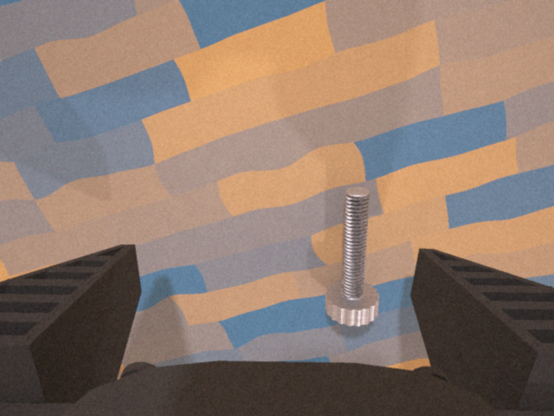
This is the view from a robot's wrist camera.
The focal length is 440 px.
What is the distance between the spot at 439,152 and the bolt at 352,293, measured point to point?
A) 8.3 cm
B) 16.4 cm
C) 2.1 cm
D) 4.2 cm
D) 4.2 cm
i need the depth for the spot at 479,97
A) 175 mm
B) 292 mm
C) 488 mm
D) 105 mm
D) 105 mm
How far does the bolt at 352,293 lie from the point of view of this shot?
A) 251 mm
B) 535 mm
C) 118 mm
C) 118 mm
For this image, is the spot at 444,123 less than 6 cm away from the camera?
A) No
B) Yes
A) No
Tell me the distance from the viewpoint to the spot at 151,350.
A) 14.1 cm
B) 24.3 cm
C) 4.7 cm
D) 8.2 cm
A) 14.1 cm
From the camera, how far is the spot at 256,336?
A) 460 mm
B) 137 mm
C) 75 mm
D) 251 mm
B) 137 mm
